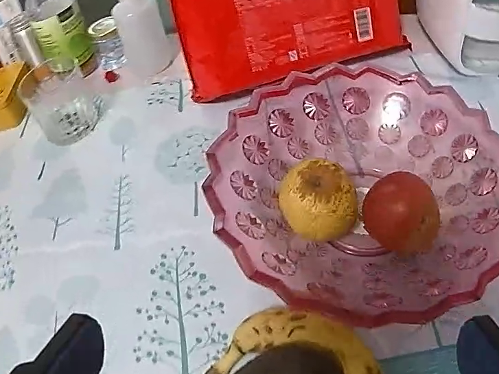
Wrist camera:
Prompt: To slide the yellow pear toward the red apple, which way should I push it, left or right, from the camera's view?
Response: right

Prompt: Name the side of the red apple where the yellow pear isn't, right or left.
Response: right

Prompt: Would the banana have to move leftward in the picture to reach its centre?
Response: yes

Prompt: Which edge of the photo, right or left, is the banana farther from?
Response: left

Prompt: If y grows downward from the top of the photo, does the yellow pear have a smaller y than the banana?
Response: yes

